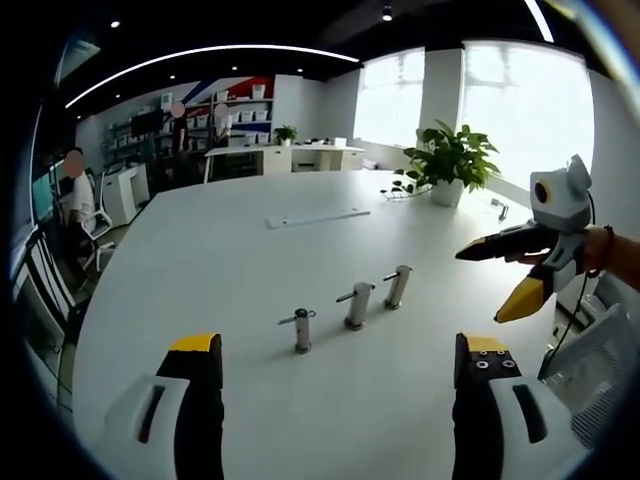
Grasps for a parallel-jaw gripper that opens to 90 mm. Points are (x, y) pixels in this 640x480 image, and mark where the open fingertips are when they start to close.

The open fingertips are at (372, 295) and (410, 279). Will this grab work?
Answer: Yes

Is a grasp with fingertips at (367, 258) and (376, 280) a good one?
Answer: No

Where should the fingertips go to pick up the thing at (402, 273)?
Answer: [[390, 273], [405, 299]]

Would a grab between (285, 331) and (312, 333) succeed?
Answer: No

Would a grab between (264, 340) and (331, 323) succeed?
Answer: Yes

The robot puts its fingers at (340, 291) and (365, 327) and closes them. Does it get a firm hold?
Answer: Yes

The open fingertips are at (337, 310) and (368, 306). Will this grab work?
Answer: No

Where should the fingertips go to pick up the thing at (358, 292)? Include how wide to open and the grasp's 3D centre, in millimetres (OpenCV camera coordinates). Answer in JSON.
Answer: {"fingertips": [[339, 294], [368, 324]], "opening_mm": 57, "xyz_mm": [23, 77, 242]}

